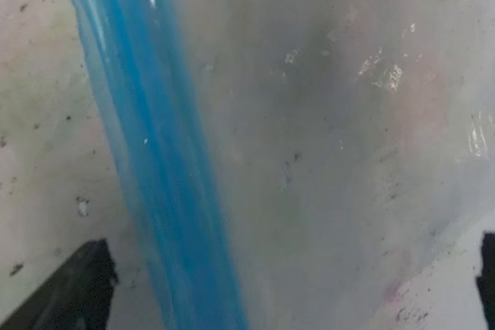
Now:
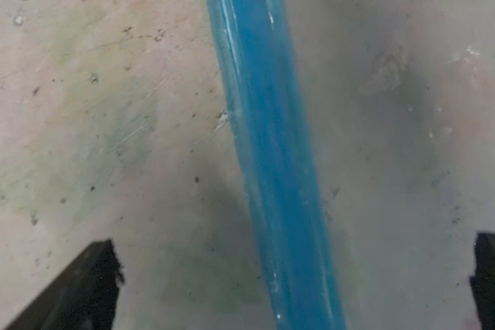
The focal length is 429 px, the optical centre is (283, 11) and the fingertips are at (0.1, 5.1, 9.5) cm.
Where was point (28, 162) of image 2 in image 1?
[5, 80]
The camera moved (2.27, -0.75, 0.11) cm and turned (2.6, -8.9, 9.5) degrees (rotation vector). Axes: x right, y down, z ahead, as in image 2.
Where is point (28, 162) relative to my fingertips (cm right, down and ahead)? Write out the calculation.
In image 1: (5, 80)
Lens distortion: small
With the camera's turn undone = (5, 80) rotated by (-2.6, 8.9, -9.5) degrees = (104, 130)
Disparity in x = 104 − 28 = 76 px
Pixels from centre = 104 − 283 = -179 px
Depth = (focal length × move right − pixels from centre × move ahead) ÷ disparity = (429 × 2.27 − (-179) × 0.11) ÷ 76 = (973.83 − (-19.69)) ÷ 76 = 993.52 ÷ 76 = 13.1 cm
Right of the camera ≈ -7.8 cm
Down from the camera ≈ 4.3 cm
From the fingertips = (right, down, depth) − fingertips = (-7.8, 4.3, 13.1) − (0.1, 5.1, 9.5) = (-7.9, -0.8, 3.6) cm
Between the fingers? no
